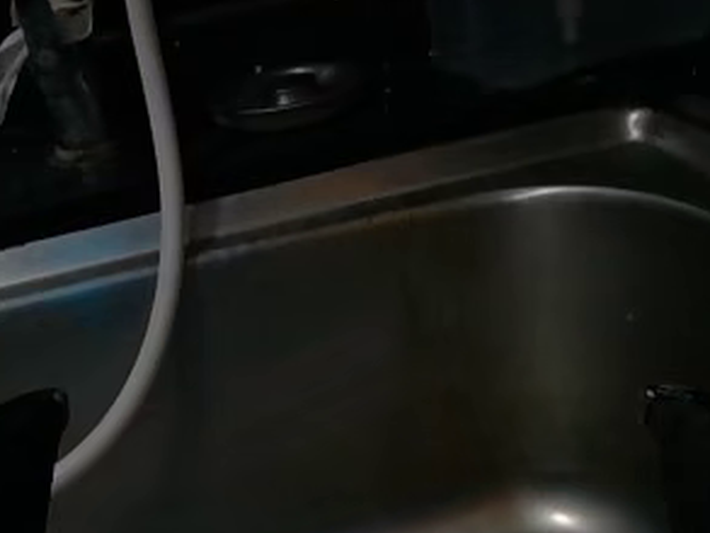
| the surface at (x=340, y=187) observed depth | 0.47 m |
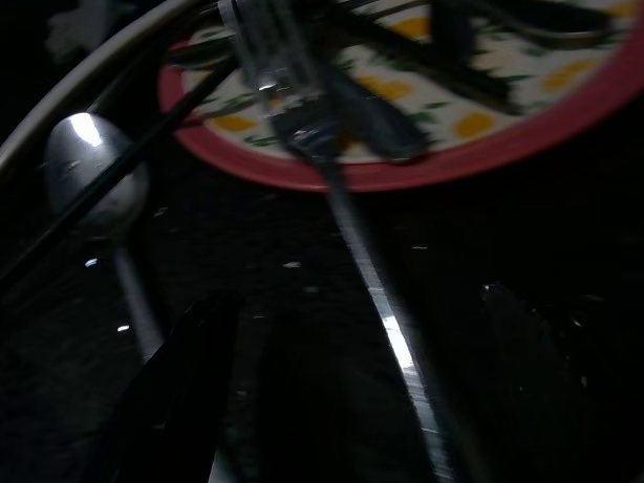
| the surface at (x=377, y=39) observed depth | 0.16 m |
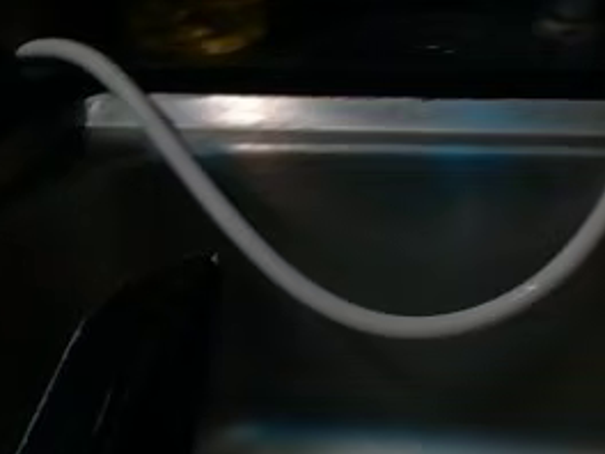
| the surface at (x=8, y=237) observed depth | 0.44 m |
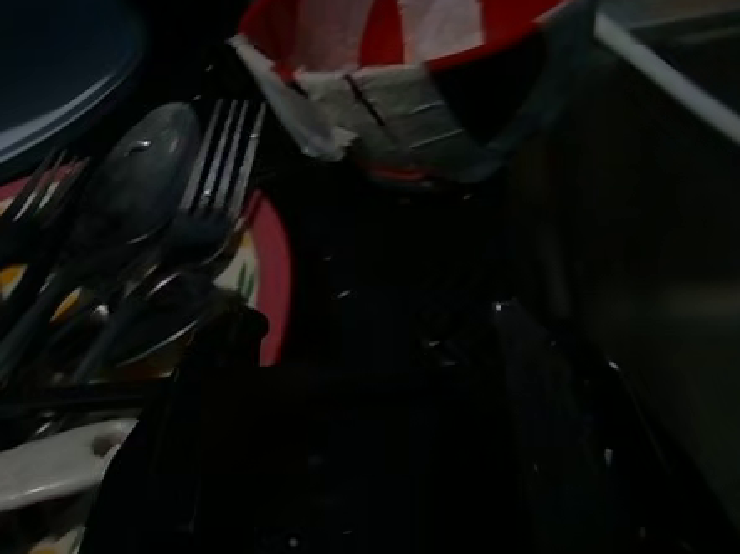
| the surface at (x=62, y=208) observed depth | 0.26 m |
